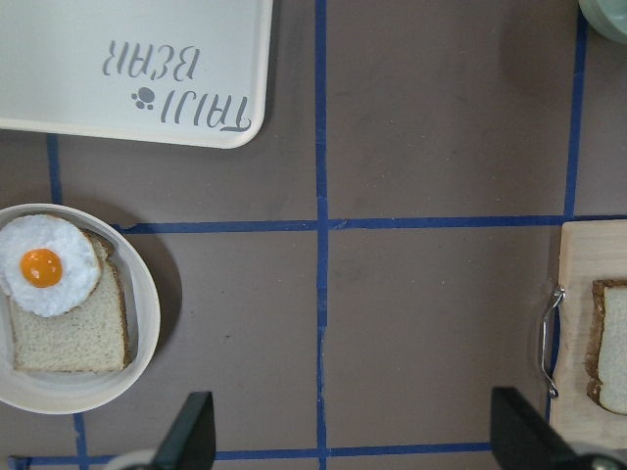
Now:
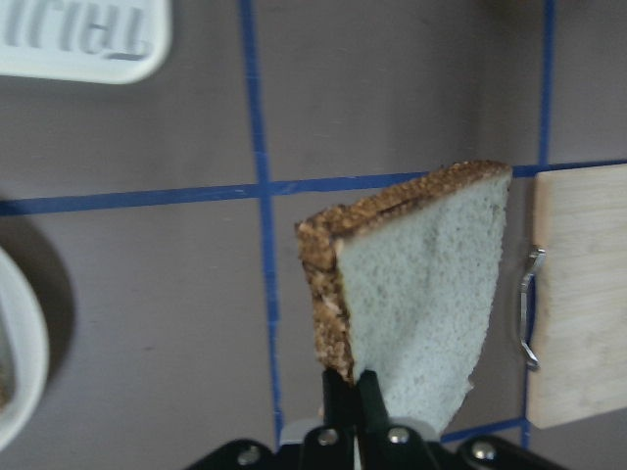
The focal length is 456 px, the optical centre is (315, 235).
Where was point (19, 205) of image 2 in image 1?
[153, 226]
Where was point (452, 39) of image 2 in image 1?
[483, 111]
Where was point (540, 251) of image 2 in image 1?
[562, 290]
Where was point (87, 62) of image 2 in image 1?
[208, 133]
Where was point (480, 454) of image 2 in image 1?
on the gripper
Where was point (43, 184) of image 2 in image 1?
[169, 212]
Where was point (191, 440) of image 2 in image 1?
[255, 412]
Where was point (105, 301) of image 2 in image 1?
[202, 298]
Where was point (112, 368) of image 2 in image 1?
[203, 348]
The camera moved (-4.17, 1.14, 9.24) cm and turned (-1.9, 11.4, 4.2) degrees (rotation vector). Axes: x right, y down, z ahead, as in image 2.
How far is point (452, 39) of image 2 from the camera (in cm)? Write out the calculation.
In image 1: (483, 111)
Lens distortion: small
Corrected for the turn = (483, 111) rotated by (1.9, -11.4, -4.2) degrees = (377, 93)
Shift in x = 377 - 452 = -75 px
Pixels from centre = 377 - 315 = 62 px
Depth = (focal length * move right - pixels from centre * move ahead) / shift = (456 * (-4.17) - 62 * 9.24) / (-75) = (-1901.52 - 572.88) / (-75) = -2474.4 / (-75) = 33.0 cm
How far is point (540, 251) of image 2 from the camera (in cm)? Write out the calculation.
In image 1: (562, 290)
Lens distortion: small
Corrected for the turn = (562, 290) rotated by (1.9, -11.4, -4.2) degrees = (457, 257)
Shift in x = 457 - 540 = -83 px
Pixels from centre = 457 - 315 = 142 px
Depth = (focal length * move right - pixels from centre * move ahead) / shift = (456 * (-4.17) - 142 * 9.24) / (-83) = (-1901.52 - 1312.08) / (-83) = -3213.6 / (-83) = 38.7 cm
